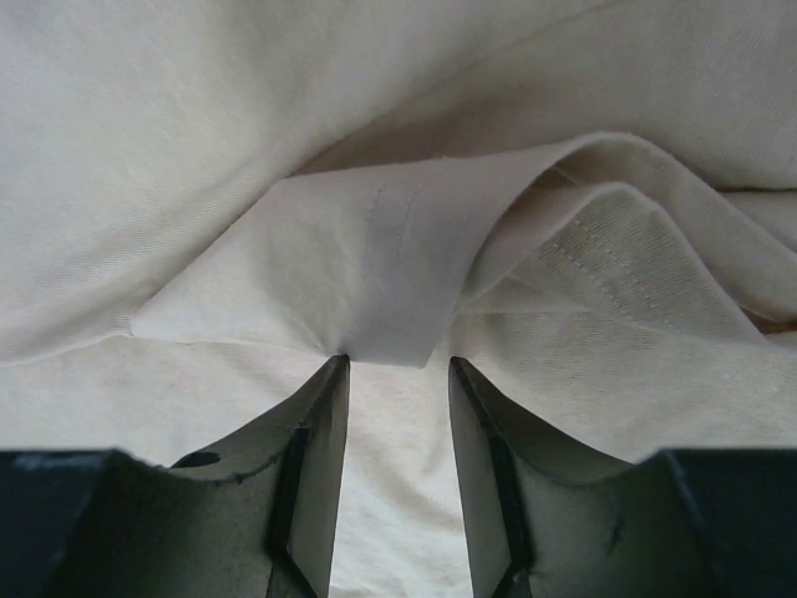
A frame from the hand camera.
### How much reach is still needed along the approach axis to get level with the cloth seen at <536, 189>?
1.4 centimetres

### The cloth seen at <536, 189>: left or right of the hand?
right

